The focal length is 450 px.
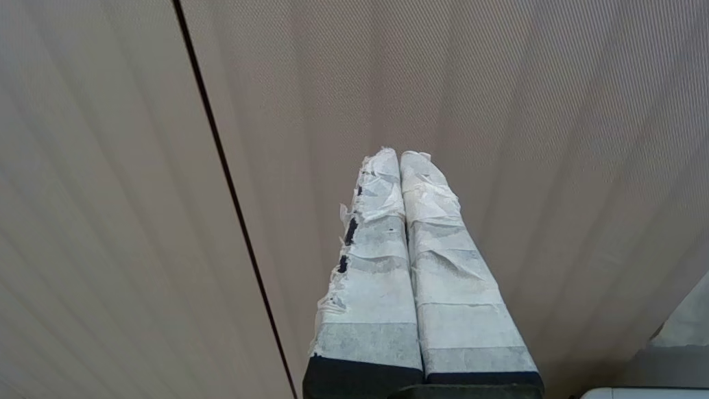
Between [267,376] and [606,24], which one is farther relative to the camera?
[267,376]

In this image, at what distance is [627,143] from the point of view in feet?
0.882

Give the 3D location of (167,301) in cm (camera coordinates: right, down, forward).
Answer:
(-16.8, 9.2, 40.3)

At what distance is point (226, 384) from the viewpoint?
53.6 cm

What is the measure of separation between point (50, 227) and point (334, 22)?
0.264 metres

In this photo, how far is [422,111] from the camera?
253 millimetres

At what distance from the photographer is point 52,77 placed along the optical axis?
0.237 meters

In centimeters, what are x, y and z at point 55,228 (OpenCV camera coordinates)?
(-22.0, 2.1, 32.9)

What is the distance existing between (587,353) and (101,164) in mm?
491

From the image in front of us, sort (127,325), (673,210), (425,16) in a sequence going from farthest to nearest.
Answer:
1. (127,325)
2. (673,210)
3. (425,16)

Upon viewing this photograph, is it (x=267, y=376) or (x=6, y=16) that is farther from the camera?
(x=267, y=376)

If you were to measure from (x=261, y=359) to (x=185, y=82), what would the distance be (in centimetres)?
34.4

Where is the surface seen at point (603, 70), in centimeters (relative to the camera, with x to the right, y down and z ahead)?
(13.3, -6.9, 23.4)

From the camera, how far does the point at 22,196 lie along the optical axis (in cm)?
30.3

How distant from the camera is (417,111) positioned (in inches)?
9.97

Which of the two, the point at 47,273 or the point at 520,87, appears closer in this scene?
the point at 520,87

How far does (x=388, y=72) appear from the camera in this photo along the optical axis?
0.235 m

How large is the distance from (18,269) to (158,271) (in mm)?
114

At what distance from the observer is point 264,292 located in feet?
1.304

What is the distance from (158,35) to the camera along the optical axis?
22.0 cm

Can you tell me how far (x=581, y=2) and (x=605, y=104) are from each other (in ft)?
0.221

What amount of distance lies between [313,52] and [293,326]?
0.958 ft

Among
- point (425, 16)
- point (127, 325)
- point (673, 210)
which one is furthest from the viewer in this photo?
point (127, 325)
